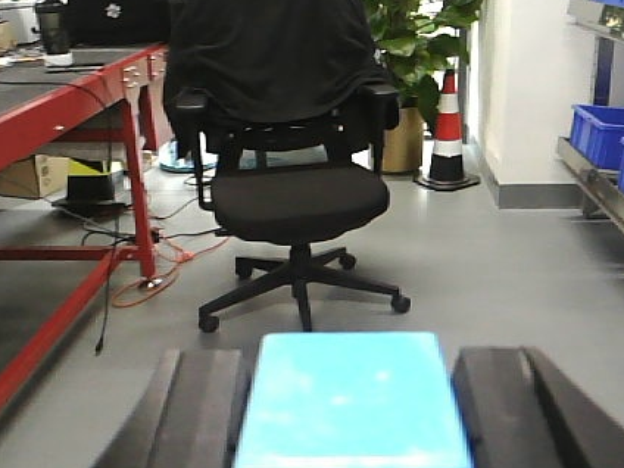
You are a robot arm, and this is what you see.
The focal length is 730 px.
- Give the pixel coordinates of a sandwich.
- This photo doesn't show any sandwich.
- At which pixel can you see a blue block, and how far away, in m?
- <351, 414>, 0.1 m
